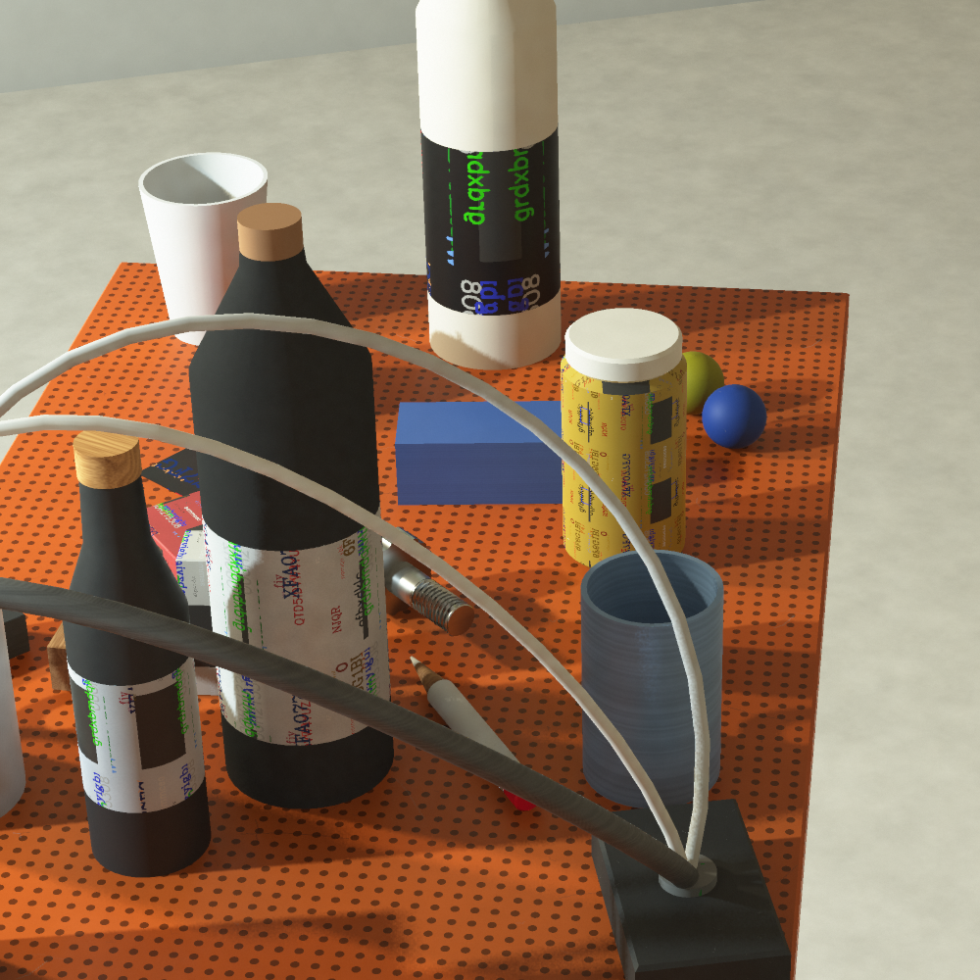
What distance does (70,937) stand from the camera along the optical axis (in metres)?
1.310

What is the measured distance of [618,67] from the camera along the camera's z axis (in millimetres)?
4102

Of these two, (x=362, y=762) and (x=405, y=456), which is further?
(x=405, y=456)

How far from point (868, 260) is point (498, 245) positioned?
1844 mm

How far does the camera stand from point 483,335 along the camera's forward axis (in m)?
1.778

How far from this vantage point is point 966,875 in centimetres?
244.7

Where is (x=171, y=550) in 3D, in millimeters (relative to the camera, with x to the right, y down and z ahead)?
(-182, 34, 1556)

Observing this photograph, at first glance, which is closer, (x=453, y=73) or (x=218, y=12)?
(x=453, y=73)

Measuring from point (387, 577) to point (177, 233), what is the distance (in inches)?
14.32

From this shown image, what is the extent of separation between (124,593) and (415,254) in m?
2.326

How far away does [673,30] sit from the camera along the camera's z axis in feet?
13.854

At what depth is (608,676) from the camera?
1.352 metres

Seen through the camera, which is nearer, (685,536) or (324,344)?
(324,344)

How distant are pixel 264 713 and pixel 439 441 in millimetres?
307

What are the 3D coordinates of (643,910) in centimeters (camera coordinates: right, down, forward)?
(7.1, 19.6, 127.0)

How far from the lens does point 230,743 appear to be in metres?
1.396

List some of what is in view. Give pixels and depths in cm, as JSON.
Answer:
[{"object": "mug", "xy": [649, 673], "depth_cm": 134.1}, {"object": "ball", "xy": [734, 416], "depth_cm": 166.8}]

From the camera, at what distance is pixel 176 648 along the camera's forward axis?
3.615 ft
